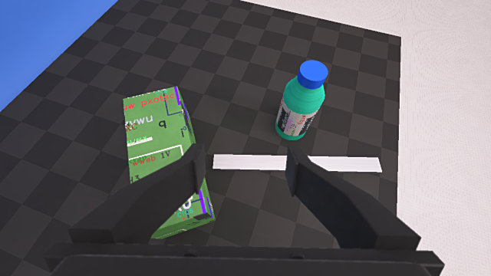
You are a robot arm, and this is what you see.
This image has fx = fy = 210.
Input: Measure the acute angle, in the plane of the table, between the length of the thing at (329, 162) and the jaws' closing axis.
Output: approx. 0 degrees
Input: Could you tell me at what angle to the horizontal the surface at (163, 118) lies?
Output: approx. 0 degrees
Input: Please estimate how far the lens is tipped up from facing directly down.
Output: approx. 27 degrees
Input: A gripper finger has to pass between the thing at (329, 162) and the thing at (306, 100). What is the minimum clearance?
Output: approx. 2.9 centimetres
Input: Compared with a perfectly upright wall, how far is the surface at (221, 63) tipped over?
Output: approx. 90 degrees
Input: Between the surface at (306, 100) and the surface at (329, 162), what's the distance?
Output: approx. 10.8 centimetres
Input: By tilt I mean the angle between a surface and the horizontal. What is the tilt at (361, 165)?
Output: approx. 0 degrees
